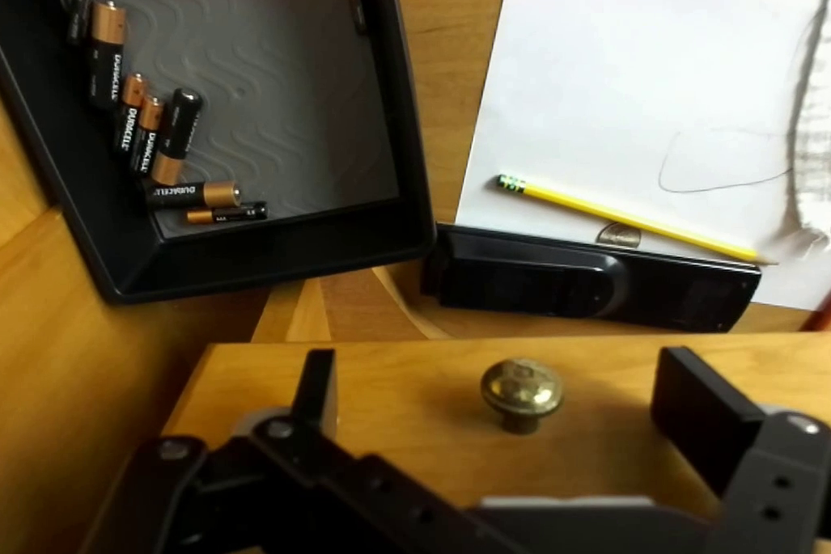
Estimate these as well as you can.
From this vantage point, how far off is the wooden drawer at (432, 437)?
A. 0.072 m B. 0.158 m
B.
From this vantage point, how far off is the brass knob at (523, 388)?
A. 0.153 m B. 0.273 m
A.
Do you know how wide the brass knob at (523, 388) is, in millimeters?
18 mm
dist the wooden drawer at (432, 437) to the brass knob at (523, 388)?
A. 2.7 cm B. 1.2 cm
A.
